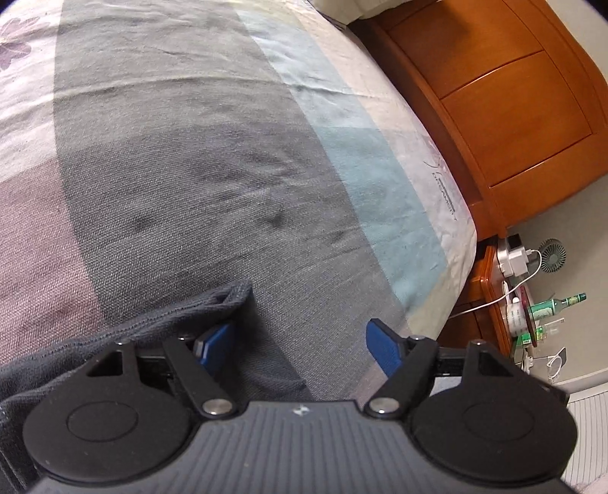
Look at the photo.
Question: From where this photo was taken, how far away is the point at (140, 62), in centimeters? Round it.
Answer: 17 centimeters

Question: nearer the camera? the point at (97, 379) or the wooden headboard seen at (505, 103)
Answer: the point at (97, 379)

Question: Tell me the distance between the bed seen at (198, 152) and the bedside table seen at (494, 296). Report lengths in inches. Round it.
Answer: 24 inches

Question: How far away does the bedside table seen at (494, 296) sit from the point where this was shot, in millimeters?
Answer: 501 millimeters

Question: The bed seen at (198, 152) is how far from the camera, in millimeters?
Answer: 182 millimeters

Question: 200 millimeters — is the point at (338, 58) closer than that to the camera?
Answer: nope

